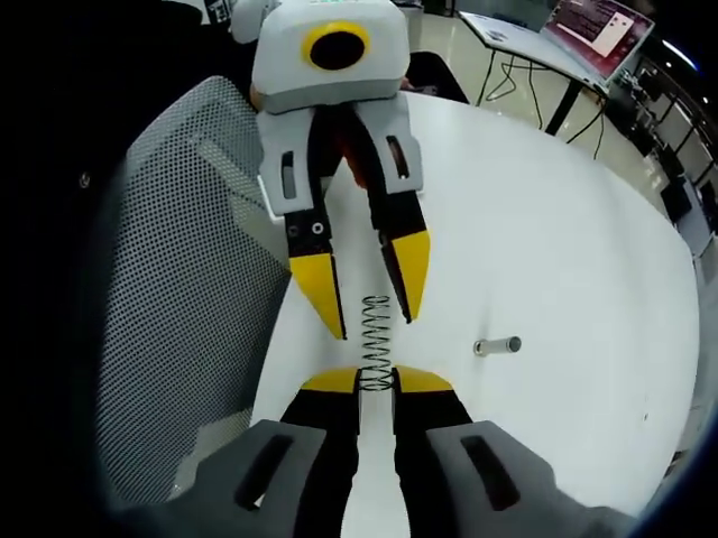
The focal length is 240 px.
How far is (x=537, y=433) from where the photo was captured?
0.475 feet

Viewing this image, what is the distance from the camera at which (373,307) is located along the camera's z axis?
0.201 metres

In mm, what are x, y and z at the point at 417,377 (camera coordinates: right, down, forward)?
(22, 50, 96)

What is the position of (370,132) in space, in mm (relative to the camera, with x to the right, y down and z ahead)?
(2, -70, 112)

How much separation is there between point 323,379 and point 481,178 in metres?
0.275

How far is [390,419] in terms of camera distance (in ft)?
0.547

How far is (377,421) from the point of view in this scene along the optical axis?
16.6 centimetres

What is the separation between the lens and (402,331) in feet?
0.641

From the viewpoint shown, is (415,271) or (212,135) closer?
(415,271)

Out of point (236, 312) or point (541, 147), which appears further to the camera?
point (541, 147)

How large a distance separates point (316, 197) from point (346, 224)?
4.83 inches

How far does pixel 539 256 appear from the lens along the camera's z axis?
215mm

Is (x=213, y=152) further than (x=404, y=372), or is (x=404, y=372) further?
(x=213, y=152)

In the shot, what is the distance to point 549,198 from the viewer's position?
24.4 cm

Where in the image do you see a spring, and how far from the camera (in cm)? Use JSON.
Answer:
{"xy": [375, 342], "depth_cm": 19.1}

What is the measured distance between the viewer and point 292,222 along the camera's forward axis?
11.0 cm

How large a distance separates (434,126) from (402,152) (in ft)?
0.799

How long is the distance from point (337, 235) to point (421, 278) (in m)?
0.131
